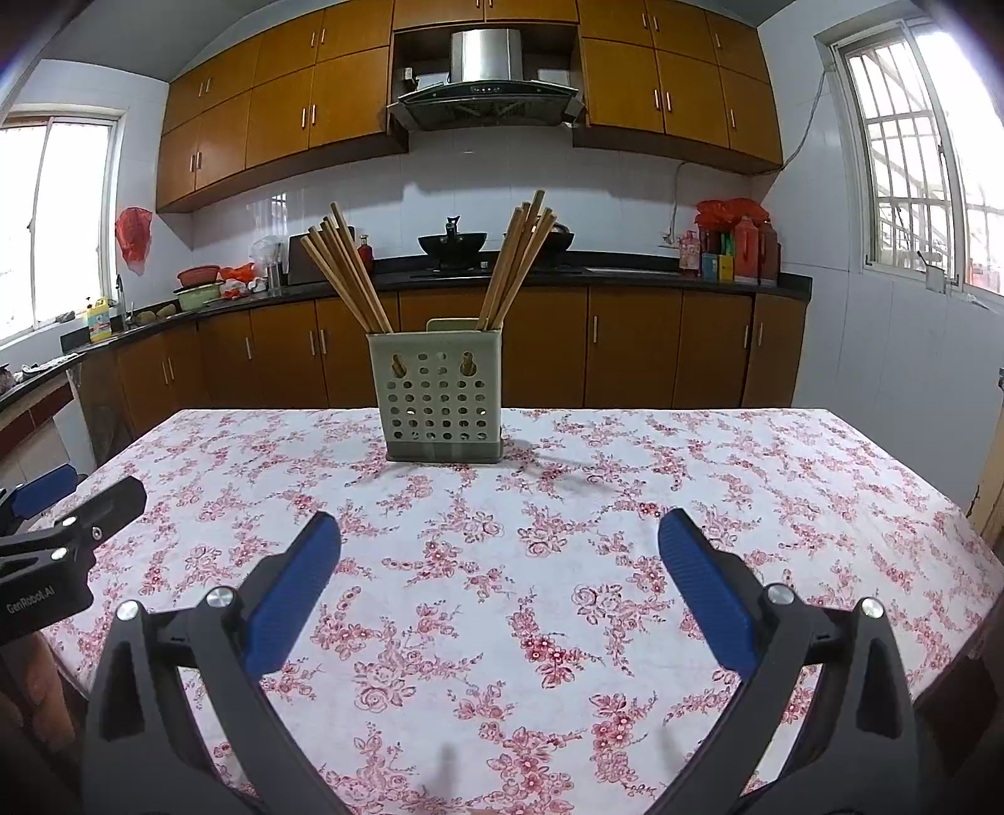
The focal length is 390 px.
the pink floral cloth at (500, 646) is the destination; in depth from the camera, the pale slotted utensil holder at (440, 414) goes closer
Vertical direction of the pale slotted utensil holder at (440, 414) from the pink floral cloth at (500, 646) in the frame: up
